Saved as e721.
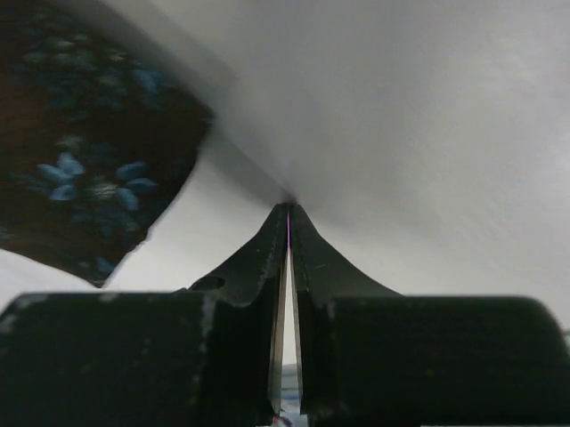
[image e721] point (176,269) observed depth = 0.22 m.
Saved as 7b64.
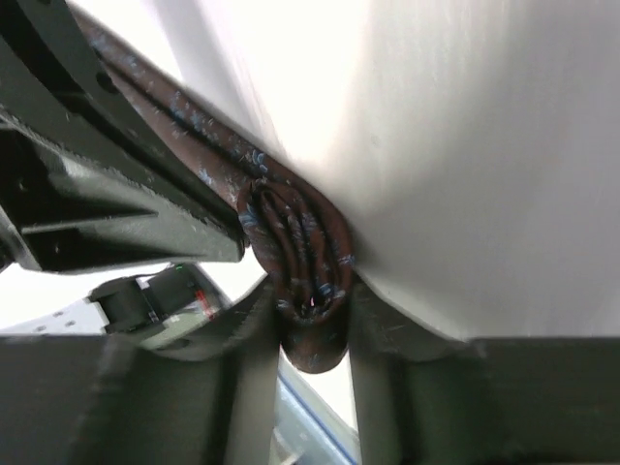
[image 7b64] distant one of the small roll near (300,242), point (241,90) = Point (241,90).
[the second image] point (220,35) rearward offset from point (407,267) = 0.03 m.
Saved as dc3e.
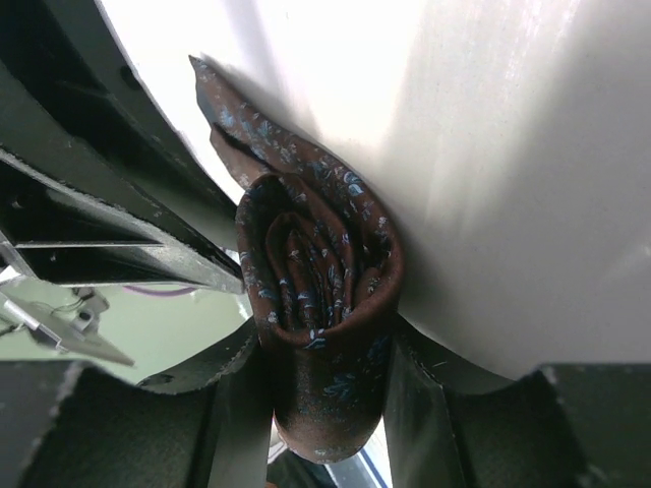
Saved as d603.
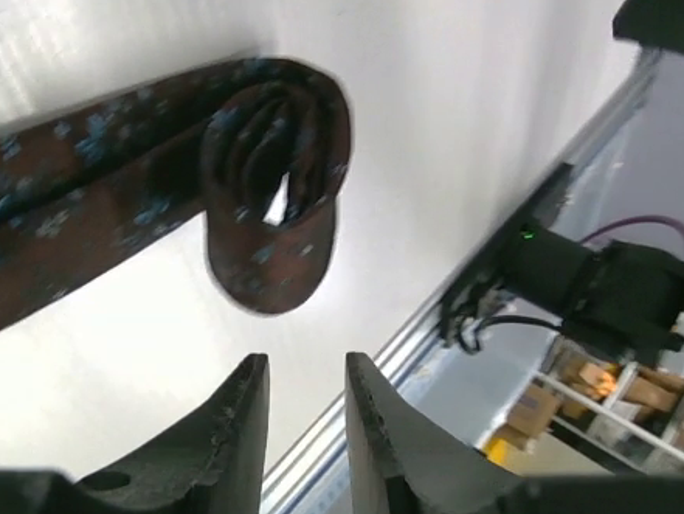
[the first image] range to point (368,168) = 0.13 m.
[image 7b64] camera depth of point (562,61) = 0.07 m.
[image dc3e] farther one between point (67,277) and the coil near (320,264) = Point (67,277).
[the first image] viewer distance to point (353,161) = 0.13 m.
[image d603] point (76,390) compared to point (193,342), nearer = Point (76,390).
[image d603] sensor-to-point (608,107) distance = 0.60 m.
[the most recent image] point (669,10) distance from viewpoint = 0.15 m.
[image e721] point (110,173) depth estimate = 0.13 m.
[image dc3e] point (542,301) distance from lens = 0.09 m.
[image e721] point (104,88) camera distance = 0.13 m.
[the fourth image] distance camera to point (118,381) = 0.21 m.
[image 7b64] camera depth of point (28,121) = 0.13 m.
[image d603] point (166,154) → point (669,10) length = 0.14 m.
